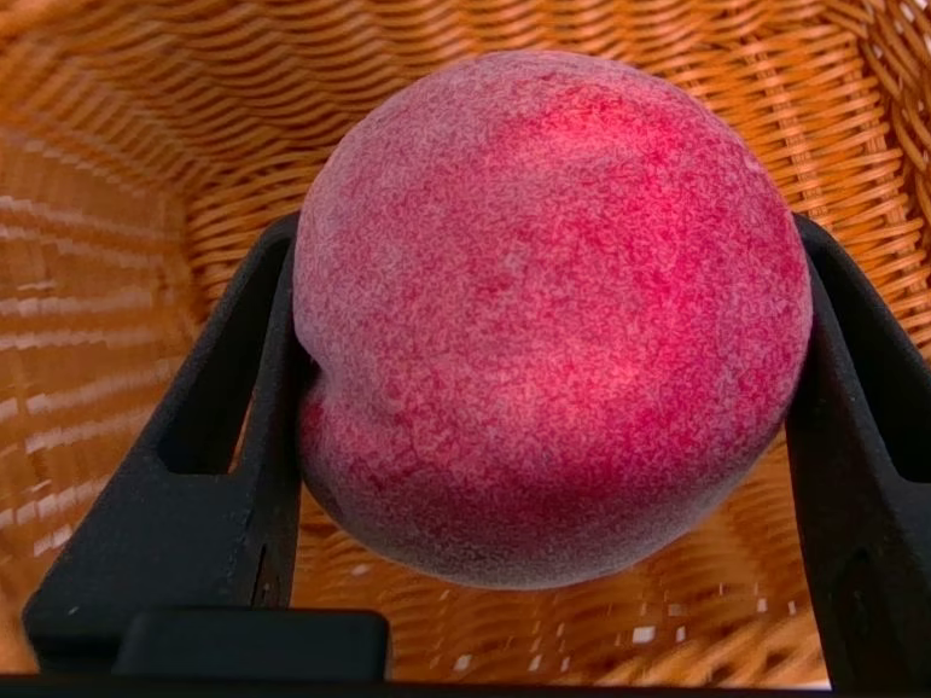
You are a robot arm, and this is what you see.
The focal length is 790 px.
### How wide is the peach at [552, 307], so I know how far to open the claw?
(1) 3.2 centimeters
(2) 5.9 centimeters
2

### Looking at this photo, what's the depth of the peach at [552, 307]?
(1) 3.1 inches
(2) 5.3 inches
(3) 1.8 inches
1

